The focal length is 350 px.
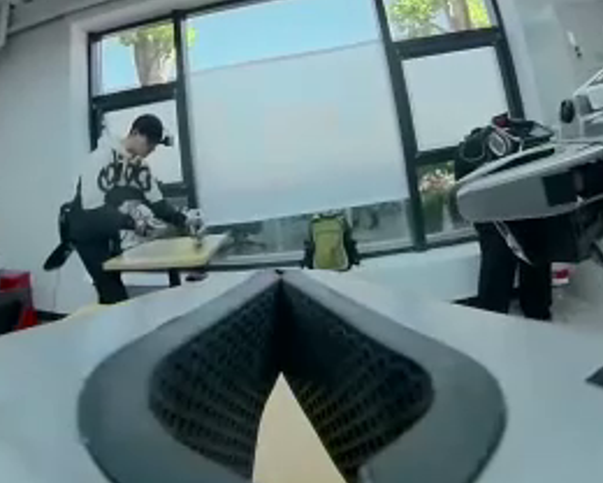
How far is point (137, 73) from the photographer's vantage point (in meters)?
2.635

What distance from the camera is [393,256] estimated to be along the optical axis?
273.1cm

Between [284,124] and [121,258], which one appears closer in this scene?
[121,258]

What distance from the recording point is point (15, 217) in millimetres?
2771

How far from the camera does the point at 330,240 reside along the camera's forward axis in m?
2.582

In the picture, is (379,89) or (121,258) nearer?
(121,258)

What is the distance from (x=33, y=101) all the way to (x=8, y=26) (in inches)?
32.37

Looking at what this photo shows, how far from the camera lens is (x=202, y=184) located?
9.161 ft

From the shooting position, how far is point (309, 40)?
2436 mm

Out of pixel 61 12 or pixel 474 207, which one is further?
pixel 61 12

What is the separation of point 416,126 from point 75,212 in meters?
2.419

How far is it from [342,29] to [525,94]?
1.521 m

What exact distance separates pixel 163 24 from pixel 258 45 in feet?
3.007

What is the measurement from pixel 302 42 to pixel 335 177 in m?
1.108

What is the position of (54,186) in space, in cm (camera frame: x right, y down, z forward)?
(-211.9, -32.4, 265.4)

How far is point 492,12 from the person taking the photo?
2.207 meters

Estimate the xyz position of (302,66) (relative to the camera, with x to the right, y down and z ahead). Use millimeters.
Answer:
(25, -1340, 2494)

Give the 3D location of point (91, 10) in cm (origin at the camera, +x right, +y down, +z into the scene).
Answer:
(-181.7, -181.8, 220.7)

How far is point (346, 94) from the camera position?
251.7 centimetres

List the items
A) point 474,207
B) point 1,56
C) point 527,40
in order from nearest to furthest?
point 474,207, point 527,40, point 1,56

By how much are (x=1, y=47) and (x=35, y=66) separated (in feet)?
1.318

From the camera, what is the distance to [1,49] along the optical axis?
7.802 ft

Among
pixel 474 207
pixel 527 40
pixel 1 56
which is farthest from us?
pixel 1 56
